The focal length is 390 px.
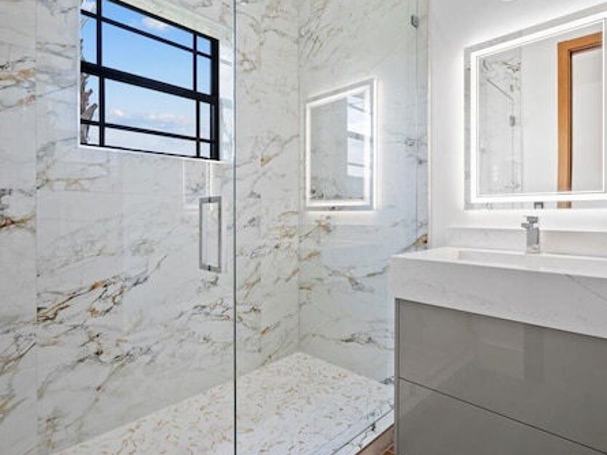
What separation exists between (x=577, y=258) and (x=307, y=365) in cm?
148

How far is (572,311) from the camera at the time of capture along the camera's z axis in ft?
3.38

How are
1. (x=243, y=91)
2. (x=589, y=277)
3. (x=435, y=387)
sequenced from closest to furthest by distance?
1. (x=589, y=277)
2. (x=435, y=387)
3. (x=243, y=91)

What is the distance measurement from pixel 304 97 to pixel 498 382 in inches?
69.9

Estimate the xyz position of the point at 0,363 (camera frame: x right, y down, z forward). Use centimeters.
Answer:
(-111, 50, 146)

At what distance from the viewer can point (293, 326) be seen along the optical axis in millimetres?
2376

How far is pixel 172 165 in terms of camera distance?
1.80 metres

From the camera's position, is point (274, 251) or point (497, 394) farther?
point (274, 251)

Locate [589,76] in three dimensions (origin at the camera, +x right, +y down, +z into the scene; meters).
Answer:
(1.06, -0.56, 1.42)

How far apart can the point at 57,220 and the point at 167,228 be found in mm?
425

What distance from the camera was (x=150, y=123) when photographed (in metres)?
1.76

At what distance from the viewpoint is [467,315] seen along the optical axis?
124 centimetres

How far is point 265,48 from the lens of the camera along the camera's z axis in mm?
2277

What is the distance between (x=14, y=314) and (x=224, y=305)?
2.79 feet

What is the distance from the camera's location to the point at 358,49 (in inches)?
81.3

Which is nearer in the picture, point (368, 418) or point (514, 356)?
point (514, 356)

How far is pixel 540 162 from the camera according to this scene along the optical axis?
1.54m

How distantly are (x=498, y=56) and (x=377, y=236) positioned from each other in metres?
0.98

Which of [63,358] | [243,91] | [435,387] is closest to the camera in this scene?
[435,387]

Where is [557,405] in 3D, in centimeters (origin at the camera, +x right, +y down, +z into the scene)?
(70, 49, 108)

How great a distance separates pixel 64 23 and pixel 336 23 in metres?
1.36

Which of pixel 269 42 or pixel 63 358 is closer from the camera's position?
pixel 63 358

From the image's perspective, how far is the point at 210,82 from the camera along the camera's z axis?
1896 millimetres
